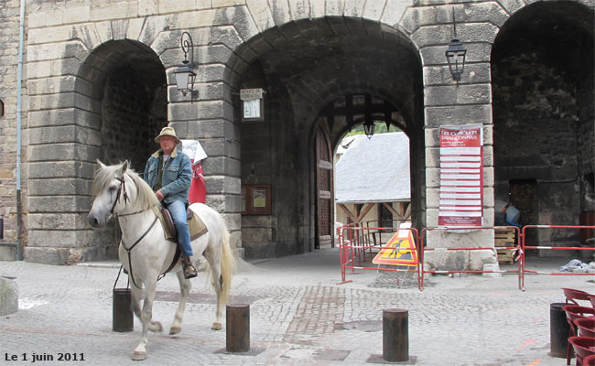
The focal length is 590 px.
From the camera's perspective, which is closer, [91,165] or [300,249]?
[91,165]

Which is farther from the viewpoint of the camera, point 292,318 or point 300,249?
point 300,249

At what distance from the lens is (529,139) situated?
532 inches

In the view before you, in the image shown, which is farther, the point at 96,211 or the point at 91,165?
the point at 91,165

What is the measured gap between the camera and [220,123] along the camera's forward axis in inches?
416

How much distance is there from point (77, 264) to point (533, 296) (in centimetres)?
814

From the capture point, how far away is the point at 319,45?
12.4 m

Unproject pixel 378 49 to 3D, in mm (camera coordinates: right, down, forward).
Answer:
(1810, -2975, 13086)

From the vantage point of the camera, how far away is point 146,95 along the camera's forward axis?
560 inches

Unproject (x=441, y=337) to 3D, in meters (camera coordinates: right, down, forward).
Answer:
(1.40, 1.50, 5.69)

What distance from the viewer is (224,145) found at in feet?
34.8

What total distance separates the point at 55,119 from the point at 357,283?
6.68 metres

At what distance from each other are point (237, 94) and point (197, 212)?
5.57 m

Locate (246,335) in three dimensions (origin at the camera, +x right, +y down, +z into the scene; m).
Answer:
(-0.44, 1.32, 5.08)

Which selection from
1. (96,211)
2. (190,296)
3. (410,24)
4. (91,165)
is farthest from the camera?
(91,165)

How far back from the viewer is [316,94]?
15.8 metres

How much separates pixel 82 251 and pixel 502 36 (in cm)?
923

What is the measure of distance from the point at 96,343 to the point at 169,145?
1.99 meters

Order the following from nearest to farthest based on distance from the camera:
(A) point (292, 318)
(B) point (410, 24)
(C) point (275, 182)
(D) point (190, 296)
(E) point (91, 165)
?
(A) point (292, 318) < (D) point (190, 296) < (B) point (410, 24) < (E) point (91, 165) < (C) point (275, 182)

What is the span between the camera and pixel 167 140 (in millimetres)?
5855

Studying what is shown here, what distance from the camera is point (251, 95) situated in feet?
36.3

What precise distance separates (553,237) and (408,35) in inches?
250

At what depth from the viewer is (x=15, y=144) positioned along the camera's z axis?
12141 millimetres
